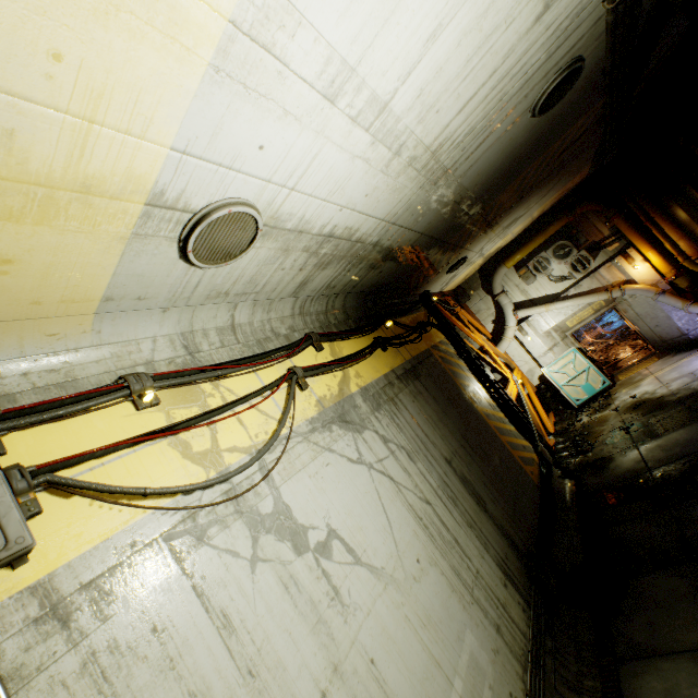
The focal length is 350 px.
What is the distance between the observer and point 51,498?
100 inches

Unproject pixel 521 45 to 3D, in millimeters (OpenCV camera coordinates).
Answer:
(1887, -3316, 3811)

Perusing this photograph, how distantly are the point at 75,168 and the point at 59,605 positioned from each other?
2756 millimetres

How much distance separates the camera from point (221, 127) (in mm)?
2441

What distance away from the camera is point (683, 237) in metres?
12.0

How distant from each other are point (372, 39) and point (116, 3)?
175 centimetres

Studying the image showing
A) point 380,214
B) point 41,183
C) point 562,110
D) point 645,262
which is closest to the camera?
point 41,183

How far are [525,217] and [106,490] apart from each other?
14117 mm

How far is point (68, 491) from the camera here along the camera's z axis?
2.56m

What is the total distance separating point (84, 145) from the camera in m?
2.01

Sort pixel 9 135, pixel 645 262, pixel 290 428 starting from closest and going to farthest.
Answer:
pixel 9 135
pixel 290 428
pixel 645 262

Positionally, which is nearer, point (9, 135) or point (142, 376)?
point (9, 135)

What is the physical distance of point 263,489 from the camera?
3.72m

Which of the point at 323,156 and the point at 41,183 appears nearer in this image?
the point at 41,183

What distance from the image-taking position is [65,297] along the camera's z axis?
2.84 meters

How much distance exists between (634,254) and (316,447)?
1475 cm

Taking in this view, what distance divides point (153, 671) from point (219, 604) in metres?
0.56

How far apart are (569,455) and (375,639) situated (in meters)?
10.1

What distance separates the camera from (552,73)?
15.7ft

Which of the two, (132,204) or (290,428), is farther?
(290,428)

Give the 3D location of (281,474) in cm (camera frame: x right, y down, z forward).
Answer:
(-77, 144, 398)

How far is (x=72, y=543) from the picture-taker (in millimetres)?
2475

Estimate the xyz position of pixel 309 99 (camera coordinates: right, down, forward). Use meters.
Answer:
(-0.31, -1.93, 2.70)
